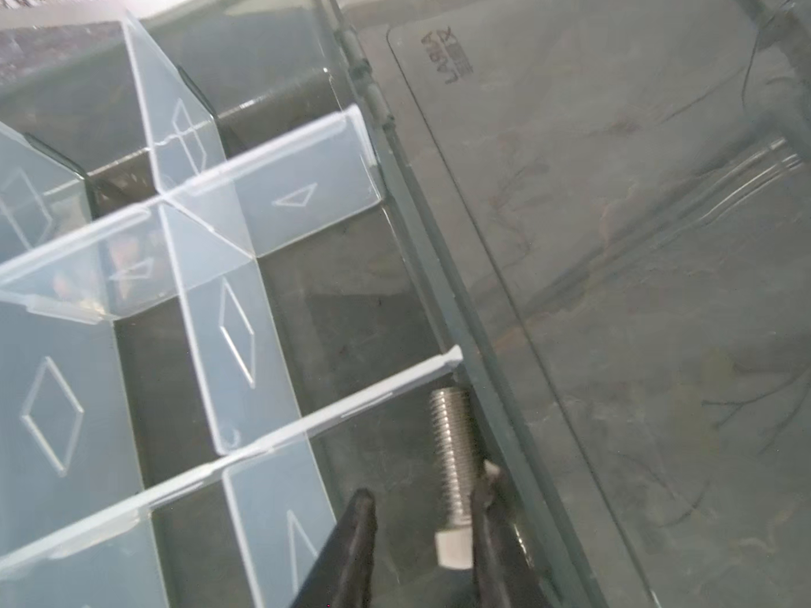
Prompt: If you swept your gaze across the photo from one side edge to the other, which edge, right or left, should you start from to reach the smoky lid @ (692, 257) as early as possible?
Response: right

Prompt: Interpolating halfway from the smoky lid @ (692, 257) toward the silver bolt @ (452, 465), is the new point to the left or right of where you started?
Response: left

